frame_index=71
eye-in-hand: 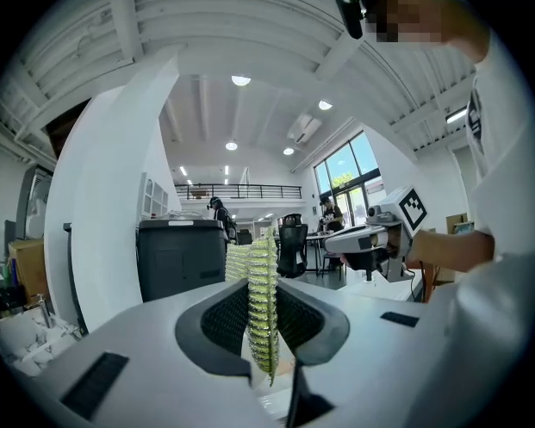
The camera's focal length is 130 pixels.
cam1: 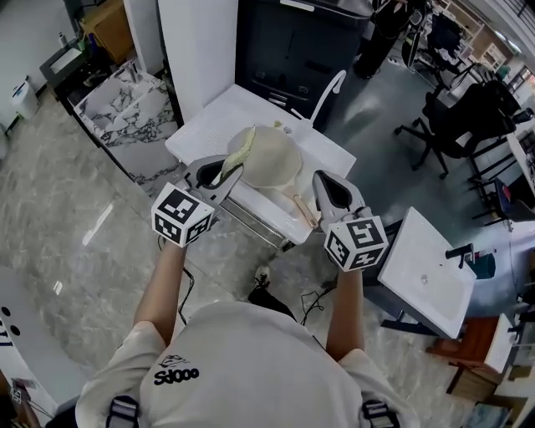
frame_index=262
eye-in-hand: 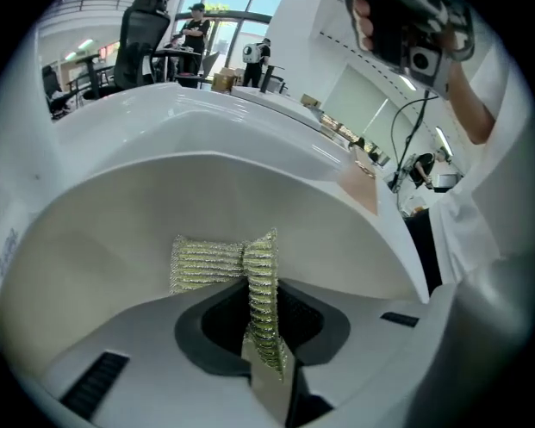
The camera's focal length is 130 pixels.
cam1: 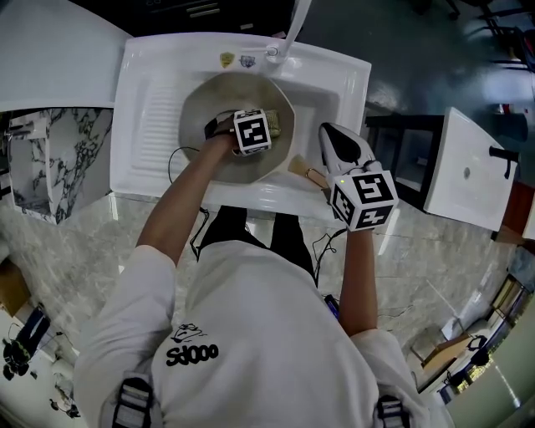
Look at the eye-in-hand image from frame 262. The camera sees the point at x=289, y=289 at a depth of 8 cm.
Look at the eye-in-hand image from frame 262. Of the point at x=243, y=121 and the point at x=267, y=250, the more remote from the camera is the point at x=243, y=121.
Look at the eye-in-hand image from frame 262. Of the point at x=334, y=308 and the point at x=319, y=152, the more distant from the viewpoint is the point at x=319, y=152.
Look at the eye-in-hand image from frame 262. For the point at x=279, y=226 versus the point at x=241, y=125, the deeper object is the point at x=241, y=125.
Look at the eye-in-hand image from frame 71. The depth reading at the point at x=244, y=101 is 358 cm.
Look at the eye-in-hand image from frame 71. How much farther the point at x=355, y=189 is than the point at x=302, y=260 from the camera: 308 cm.
